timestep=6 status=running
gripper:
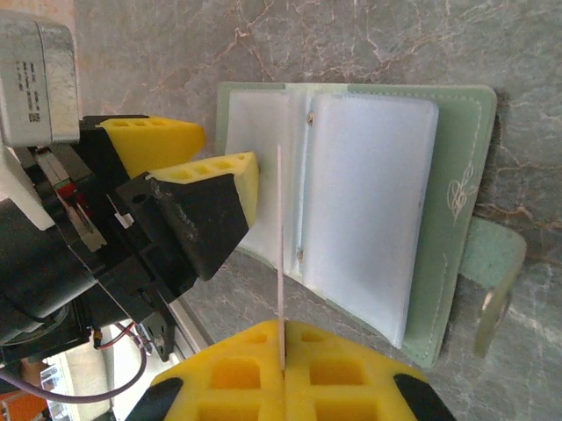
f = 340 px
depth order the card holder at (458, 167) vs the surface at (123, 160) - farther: surface at (123, 160)
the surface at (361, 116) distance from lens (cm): 13.7
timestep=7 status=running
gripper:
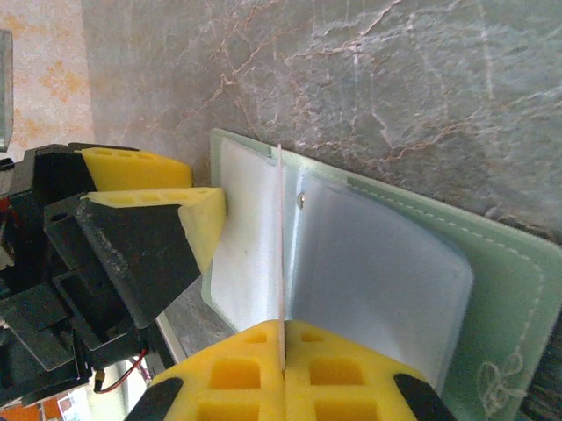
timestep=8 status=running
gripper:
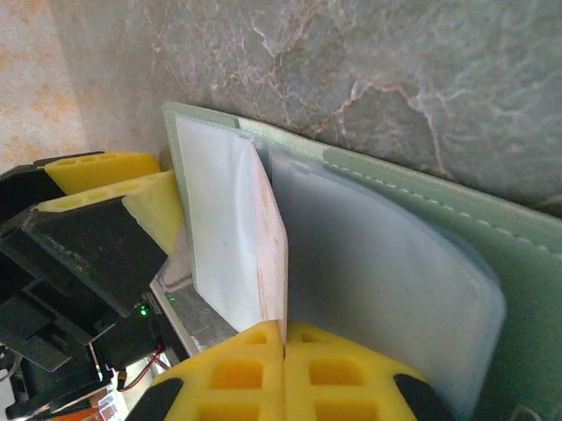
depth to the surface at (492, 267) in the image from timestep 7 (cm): 7.8
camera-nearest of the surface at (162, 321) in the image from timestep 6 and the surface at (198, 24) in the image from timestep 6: surface at (198, 24) in the image from timestep 6
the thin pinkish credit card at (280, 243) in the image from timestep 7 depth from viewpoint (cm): 14.1
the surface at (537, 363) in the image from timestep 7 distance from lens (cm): 7.3
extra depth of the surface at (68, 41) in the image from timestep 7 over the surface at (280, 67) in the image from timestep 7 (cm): 36.8
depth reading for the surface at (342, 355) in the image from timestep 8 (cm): 7.1
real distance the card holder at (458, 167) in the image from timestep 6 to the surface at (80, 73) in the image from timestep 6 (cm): 59.1
